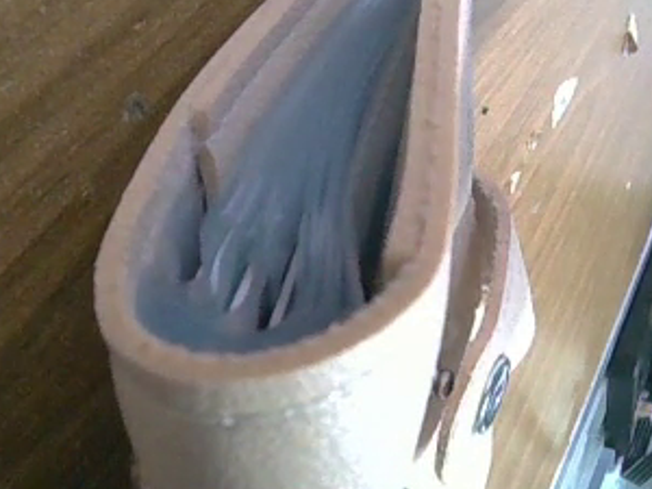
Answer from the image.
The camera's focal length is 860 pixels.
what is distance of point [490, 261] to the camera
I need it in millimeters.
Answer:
106 millimeters.
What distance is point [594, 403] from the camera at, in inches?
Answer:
12.6 inches.
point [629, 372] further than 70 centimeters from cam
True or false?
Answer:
False.
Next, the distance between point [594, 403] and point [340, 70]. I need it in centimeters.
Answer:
28.0 centimeters.
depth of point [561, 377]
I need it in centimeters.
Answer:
25.9 centimeters.
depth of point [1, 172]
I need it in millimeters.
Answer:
62 millimeters.
